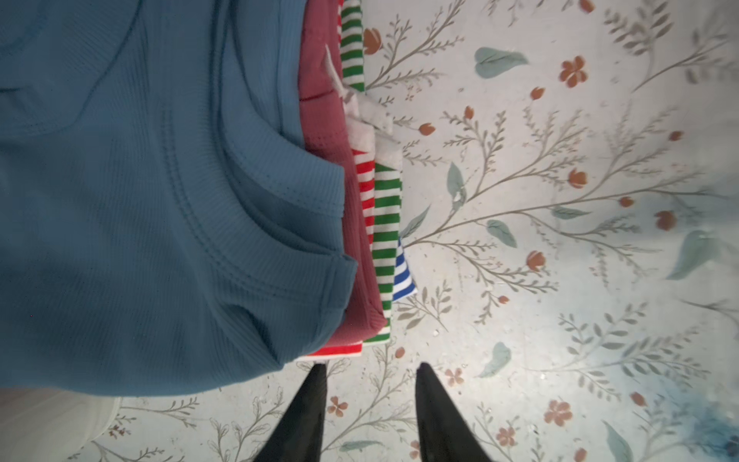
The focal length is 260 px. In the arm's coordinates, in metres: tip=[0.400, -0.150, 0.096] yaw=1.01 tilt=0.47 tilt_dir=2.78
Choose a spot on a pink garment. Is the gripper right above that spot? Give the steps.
Pink garment: pixel (321, 108)
Where the gripper would land: (376, 335)
Error right in the picture ≈ -0.023 m
Error up in the picture ≈ 0.100 m
Picture right, in the arm's axes = (cos(yaw), sin(yaw)) = (cos(1.01), sin(1.01)) = (0.532, 0.847)
Picture up, in the arm's axes = (-sin(yaw), cos(yaw)) = (-0.847, 0.532)
Move = error right · picture right + error up · picture up = -0.023 · (0.532, 0.847) + 0.100 · (-0.847, 0.532) = (-0.097, 0.034) m
Goal = tip + move = (0.400, -0.150) + (-0.097, 0.034) = (0.303, -0.116) m
Distance to move = √((-0.097)² + 0.034²) = 0.103 m
Lined up (within 0.02 m)? 0.103 ≥ 0.02, so no
